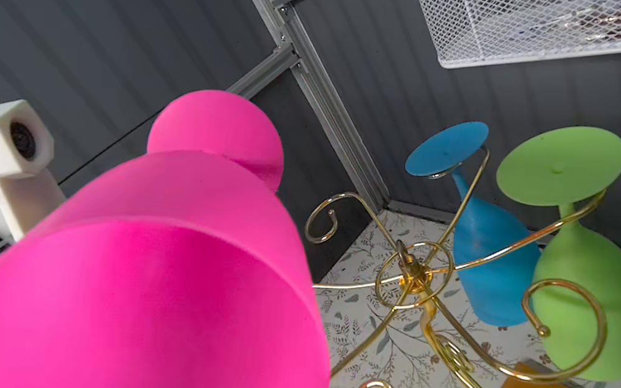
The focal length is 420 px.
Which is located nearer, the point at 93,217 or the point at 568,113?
the point at 93,217

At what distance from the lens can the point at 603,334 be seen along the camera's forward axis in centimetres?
23.5

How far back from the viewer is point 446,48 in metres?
0.41

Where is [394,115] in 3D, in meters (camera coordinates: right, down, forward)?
(0.159, -0.137, 0.776)

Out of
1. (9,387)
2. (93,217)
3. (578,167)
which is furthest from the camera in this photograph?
(578,167)

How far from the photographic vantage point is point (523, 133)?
574 millimetres

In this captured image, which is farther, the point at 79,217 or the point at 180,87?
the point at 180,87

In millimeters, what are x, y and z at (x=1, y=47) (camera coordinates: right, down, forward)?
(-402, -179, 620)

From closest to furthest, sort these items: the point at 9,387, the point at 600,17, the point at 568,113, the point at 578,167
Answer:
the point at 9,387
the point at 578,167
the point at 600,17
the point at 568,113

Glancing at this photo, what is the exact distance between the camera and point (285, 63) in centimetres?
81.5

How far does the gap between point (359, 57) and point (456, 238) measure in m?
0.45

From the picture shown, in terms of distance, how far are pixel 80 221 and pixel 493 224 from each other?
34.0 cm

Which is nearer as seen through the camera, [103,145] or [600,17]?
[600,17]

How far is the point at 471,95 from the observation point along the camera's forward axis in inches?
23.72

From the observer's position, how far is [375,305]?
0.73 metres

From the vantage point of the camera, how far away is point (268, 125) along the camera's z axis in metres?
0.25

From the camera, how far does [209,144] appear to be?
9.51 inches

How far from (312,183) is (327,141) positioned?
0.304 feet

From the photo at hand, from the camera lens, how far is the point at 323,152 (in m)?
0.91

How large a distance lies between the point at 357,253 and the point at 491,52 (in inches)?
22.04

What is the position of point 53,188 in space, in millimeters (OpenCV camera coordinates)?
(-148, -2, 268)

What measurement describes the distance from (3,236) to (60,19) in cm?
48.9

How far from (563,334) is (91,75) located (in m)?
0.69
